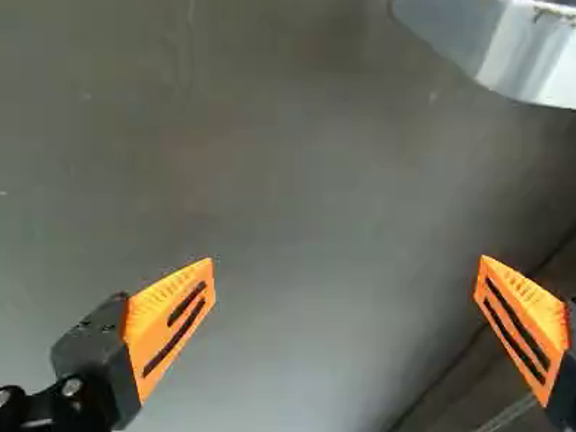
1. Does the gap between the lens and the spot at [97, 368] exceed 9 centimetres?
yes
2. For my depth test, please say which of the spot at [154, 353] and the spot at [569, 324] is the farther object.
the spot at [154, 353]
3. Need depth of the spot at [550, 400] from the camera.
11.2 centimetres
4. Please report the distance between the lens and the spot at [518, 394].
27.9 centimetres
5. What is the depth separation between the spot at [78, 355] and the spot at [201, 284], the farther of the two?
6.0 centimetres
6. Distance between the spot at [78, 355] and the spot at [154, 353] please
2.9 centimetres
